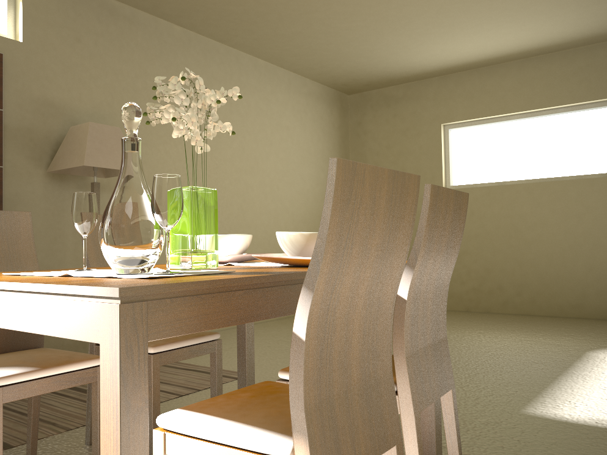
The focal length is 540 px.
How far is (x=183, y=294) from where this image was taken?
1.05 metres

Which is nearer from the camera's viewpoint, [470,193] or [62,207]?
[62,207]

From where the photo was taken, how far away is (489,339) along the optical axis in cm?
476

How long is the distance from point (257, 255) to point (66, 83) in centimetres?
332

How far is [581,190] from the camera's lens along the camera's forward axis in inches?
235

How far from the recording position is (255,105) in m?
6.10

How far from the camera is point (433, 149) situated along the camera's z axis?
6982mm

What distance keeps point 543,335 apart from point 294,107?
12.5ft

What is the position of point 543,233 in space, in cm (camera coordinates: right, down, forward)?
(273, 7, 619)

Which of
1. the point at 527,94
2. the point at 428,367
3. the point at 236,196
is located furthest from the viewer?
the point at 527,94

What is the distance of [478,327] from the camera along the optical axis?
5450 millimetres

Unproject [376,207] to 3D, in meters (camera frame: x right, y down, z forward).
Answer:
(0.15, -0.04, 1.12)

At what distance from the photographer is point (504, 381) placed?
3.33 m

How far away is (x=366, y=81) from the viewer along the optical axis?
7114 millimetres

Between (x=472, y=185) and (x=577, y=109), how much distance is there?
4.68ft

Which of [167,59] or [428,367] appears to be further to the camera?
[167,59]

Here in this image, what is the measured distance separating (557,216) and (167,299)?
235 inches

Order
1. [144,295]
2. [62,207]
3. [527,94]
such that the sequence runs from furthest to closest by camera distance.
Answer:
[527,94], [62,207], [144,295]

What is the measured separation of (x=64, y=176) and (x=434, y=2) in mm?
3473

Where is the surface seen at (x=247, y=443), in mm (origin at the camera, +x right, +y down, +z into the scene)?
(-114, 435, 1094)

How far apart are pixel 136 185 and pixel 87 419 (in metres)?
1.53

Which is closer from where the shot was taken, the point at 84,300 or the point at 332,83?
the point at 84,300

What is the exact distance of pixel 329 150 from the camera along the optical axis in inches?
287
